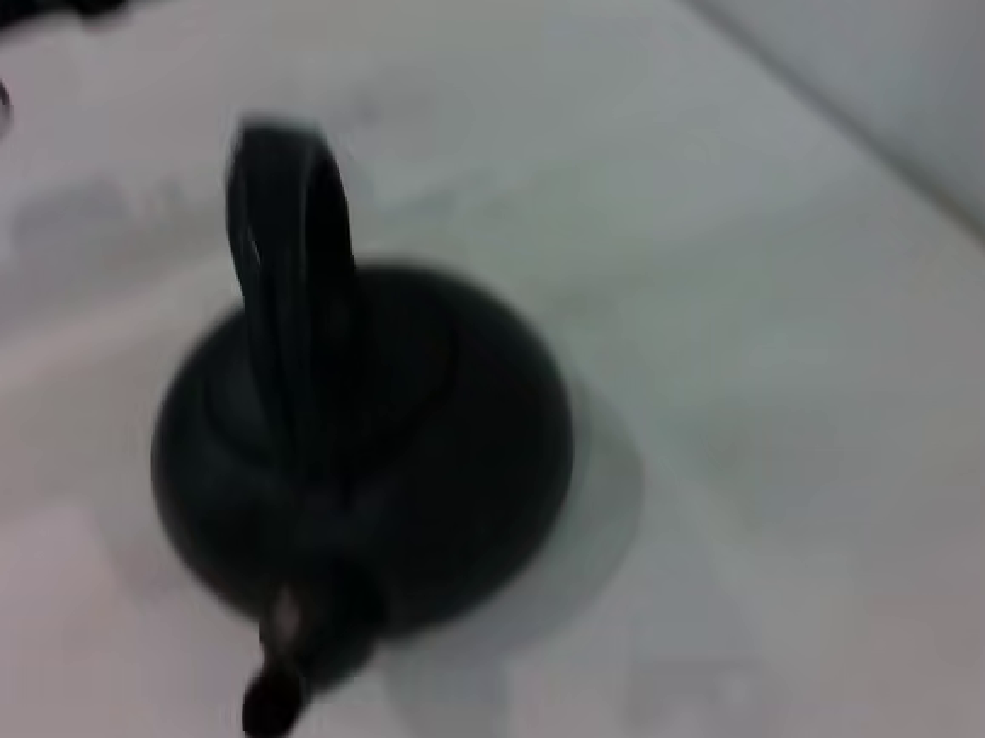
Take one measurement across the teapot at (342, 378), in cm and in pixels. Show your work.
Real size ~ 11.6 cm
Endpoints: (157, 502), (478, 288)
Apparent size = sqrt((478 - 157)**2 + (502 - 288)**2) = 386 px
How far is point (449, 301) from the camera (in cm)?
31.8
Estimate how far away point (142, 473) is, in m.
0.39
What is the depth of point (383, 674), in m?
0.32
